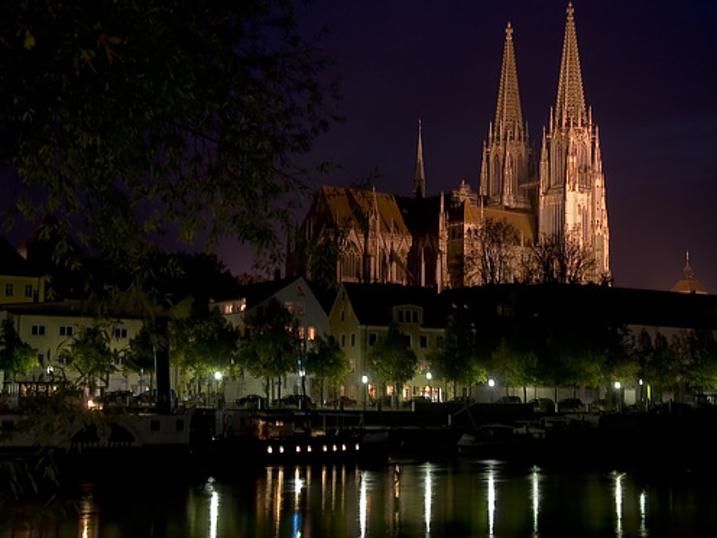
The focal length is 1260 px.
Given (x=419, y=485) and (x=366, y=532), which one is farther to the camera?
(x=419, y=485)

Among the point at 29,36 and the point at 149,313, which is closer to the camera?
the point at 29,36

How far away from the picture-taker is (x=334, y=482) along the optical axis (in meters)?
56.9

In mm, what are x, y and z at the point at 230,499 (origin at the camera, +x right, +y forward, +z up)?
(-5038, 49879, -9083)

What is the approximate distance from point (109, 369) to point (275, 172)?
3.46m

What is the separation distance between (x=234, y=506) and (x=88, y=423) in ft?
106

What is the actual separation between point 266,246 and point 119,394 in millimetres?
57146

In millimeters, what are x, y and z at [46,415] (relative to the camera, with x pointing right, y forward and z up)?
(-3776, 15393, -1779)

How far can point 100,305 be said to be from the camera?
1621 cm

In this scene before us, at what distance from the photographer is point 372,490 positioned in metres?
53.1

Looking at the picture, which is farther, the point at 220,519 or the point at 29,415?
the point at 220,519

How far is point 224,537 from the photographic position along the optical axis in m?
40.2

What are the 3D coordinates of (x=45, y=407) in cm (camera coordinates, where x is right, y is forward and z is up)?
(-382, 1548, -168)

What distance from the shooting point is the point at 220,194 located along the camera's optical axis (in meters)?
16.3

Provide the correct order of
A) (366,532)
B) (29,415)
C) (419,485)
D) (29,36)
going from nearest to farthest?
1. (29,36)
2. (29,415)
3. (366,532)
4. (419,485)

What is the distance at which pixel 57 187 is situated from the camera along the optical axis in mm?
15314

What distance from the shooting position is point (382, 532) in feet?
135

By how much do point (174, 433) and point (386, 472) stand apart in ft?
33.9

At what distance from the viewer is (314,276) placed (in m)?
16.7

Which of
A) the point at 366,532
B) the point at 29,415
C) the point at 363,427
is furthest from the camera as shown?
the point at 363,427

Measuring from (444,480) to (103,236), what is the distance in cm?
4281

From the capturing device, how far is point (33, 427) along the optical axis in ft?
53.8

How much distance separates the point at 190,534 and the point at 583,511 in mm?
15145
